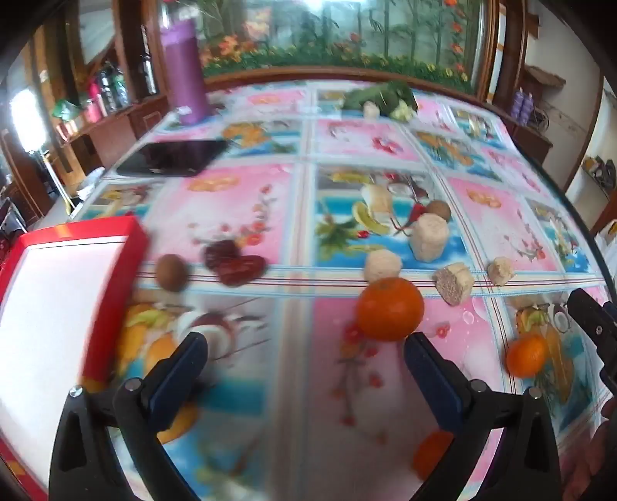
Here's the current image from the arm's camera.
From the camera's viewpoint, the closer of the point at x=373, y=264 and the point at x=304, y=166 is the point at x=373, y=264.
The estimated distance from the point at x=304, y=166 to the point at x=198, y=199 is 11 centimetres.
In camera coordinates, the point at x=209, y=337 has a depth of 12 centimetres.
The point at x=419, y=256 lies at roughly 15 centimetres from the camera.
